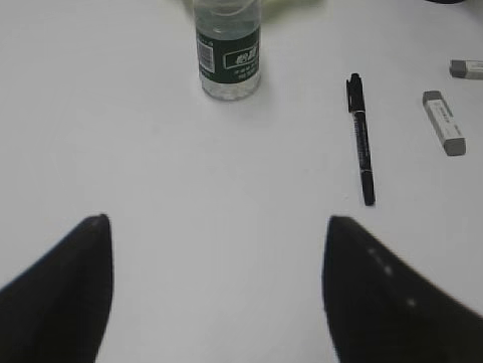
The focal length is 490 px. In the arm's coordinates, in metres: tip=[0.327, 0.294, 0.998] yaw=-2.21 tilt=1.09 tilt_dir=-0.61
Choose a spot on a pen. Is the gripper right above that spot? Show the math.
Pen: pixel (360, 138)
Going straight down, the gripper lands: below the picture
Offset right in the picture ≈ 0.119 m
Offset up in the picture ≈ 0.219 m
Picture right, in the arm's axes = (cos(yaw), sin(yaw)) = (cos(-2.21), sin(-2.21)) = (-0.597, -0.803)
Picture up, in the arm's axes = (-sin(yaw), cos(yaw)) = (0.803, -0.597)
Move = offset right * picture right + offset up * picture up = 0.119 * (-0.597, -0.803) + 0.219 * (0.803, -0.597) = (0.105, -0.226) m
New position = tip + move = (0.327, 0.294) + (0.105, -0.226) = (0.432, 0.068) m
Distance to move = sqrt(0.105^2 + (-0.226)^2) = 0.249 m
Lined up (within 0.02 m)? 0.249 >= 0.02, so no
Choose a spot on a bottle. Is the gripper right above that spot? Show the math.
Bottle: pixel (227, 26)
Going straight down, the gripper lands: below the picture
Offset right in the picture ≈ 0.006 m
Offset up in the picture ≈ 0.276 m
Picture right, in the arm's axes = (cos(yaw), sin(yaw)) = (cos(-2.21), sin(-2.21)) = (-0.597, -0.803)
Picture up, in the arm's axes = (-sin(yaw), cos(yaw)) = (0.803, -0.597)
Move = offset right * picture right + offset up * picture up = 0.006 * (-0.597, -0.803) + 0.276 * (0.803, -0.597) = (0.218, -0.170) m
New position = tip + move = (0.327, 0.294) + (0.218, -0.170) = (0.545, 0.124) m
Distance to move = sqrt(0.218^2 + (-0.170)^2) = 0.276 m
Lined up (within 0.02 m)? 0.276 >= 0.02, so no
